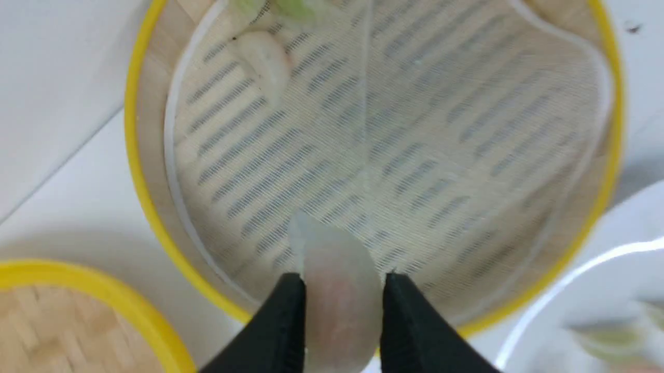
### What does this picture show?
A dark two-fingered gripper holds a pale, pinkish dumpling-like item over a round, yellow-rimmed basket with a slotted liner, with other round containers nearby.

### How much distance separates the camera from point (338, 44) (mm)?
274 millimeters

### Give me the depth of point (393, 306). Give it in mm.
99 millimeters

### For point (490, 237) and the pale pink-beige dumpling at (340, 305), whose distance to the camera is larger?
Point (490, 237)

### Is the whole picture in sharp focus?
No, the picture is soft and somewhat blurry.

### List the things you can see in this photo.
A dark gripper, pale dumpling-like items, round yellow-rimmed baskets, a slotted liner and a whitish round dish on a pale surface.

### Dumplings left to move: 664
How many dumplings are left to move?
664 dumplings

